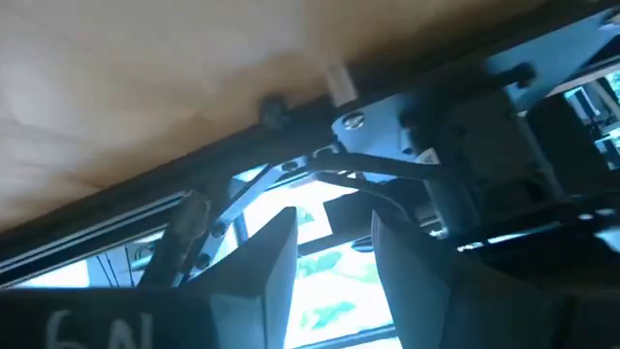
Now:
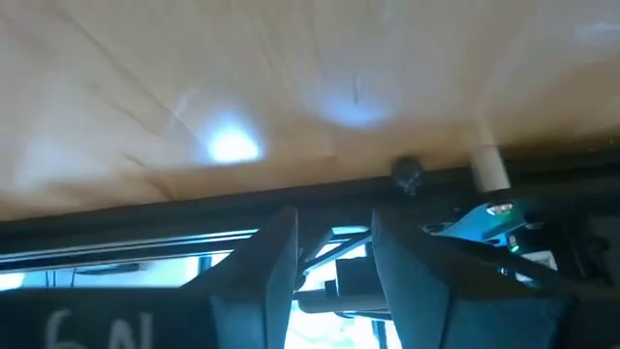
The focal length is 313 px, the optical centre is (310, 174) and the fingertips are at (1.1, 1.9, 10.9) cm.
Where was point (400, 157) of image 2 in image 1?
[263, 100]
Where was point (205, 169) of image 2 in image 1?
[105, 157]
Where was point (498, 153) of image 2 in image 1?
[345, 69]
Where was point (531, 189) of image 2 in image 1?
[377, 94]
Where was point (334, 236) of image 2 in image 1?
[244, 182]
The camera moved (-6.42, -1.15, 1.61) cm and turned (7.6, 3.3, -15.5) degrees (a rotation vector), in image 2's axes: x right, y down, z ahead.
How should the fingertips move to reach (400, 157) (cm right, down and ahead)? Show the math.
Match in image 1: (263, 100)
Lens distortion: small
Corrected for the turn = (263, 100) rotated by (-7.6, -3.3, 15.5) degrees = (262, 130)
Shift in x = 262 - 400 = -138 px
Pixels from centre = 262 - 310 = -48 px
Depth = (focal length × move right - pixels from centre × move ahead) / shift = (313 × (-6.42) - (-48) × 1.61) / (-138) = (-2009.46 - (-77.28)) / (-138) = -1932.18 / (-138) = 14.0 cm
Right of the camera = (x - centre x) × depth / focal length = (400 - 310) × 14.0 / 313 = 4.0 cm
Down from the camera = (y - centre y) × depth / focal length = (157 - 174) × 14.0 / 313 = -0.8 cm
From the fingertips = (right, down, depth) - fingertips = (4.0, -0.8, 14.0) - (1.1, 1.9, 10.9) = (2.9, -2.7, 3.1) cm
If I closed now, would that point be between the fingertips? no
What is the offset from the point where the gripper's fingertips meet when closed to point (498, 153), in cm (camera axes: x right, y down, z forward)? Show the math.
Match in image 1: (345, 69)
Lens distortion: small
Corrected for the turn = (345, 69) rotated by (-7.6, -3.3, 15.5) degrees = (346, 124)
Shift in x = 346 - 498 = -152 px
Pixels from centre = 346 - 310 = 36 px
Depth = (focal length × move right - pixels from centre × move ahead) / shift = (313 × (-6.42) - 36 × 1.61) / (-152) = (-2009.46 - 57.96) / (-152) = -2067.42 / (-152) = 13.6 cm
Right of the camera = (x - centre x) × depth / focal length = (498 - 310) × 13.6 / 313 = 8.2 cm
Down from the camera = (y - centre y) × depth / focal length = (153 - 174) × 13.6 / 313 = -0.9 cm
From the fingertips = (right, down, depth) - fingertips = (8.2, -0.9, 13.6) - (1.1, 1.9, 10.9) = (7.1, -2.8, 2.7) cm
If I closed now, would that point be between the fingertips? no
